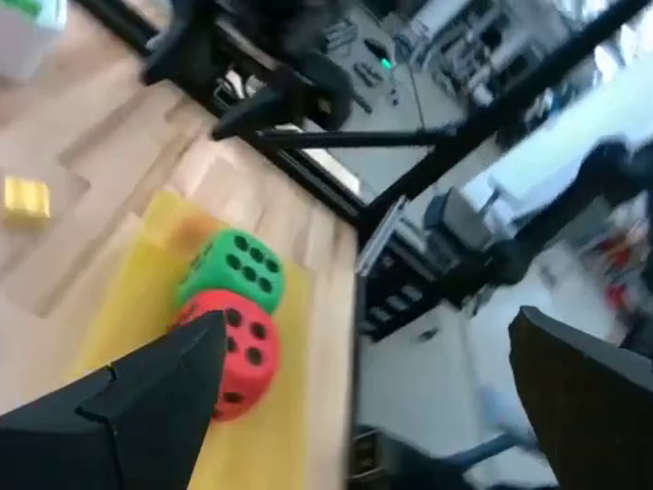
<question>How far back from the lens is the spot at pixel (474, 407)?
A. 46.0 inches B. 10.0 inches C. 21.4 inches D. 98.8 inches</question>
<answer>D</answer>
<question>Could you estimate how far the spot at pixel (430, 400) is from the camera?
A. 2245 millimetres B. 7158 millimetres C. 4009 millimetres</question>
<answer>A</answer>
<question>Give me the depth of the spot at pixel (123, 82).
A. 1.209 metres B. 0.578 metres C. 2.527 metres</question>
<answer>B</answer>
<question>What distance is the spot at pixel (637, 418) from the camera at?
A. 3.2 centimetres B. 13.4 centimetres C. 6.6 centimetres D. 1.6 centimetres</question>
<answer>C</answer>
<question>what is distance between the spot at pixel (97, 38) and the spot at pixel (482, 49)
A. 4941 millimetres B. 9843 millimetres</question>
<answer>A</answer>
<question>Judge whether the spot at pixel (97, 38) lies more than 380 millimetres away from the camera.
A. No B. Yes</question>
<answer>B</answer>
